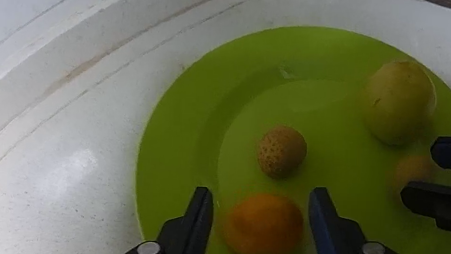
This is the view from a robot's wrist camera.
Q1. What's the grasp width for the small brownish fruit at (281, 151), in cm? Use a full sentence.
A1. To fit around the small brownish fruit at (281, 151), the fingers should spread 2.5 cm.

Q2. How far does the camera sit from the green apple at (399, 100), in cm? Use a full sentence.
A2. The green apple at (399, 100) has a depth from the camera of 14.9 cm.

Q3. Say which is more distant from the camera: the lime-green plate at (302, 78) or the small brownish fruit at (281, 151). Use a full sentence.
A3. Of the lime-green plate at (302, 78) and the small brownish fruit at (281, 151), the more distant from the viewpoint is the lime-green plate.

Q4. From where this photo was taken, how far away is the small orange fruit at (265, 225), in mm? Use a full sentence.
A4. The depth of the small orange fruit at (265, 225) is 121 mm.

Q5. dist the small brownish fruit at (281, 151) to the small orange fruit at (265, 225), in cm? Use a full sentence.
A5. The distance separating the small brownish fruit at (281, 151) and the small orange fruit at (265, 225) is roughly 4.3 cm.

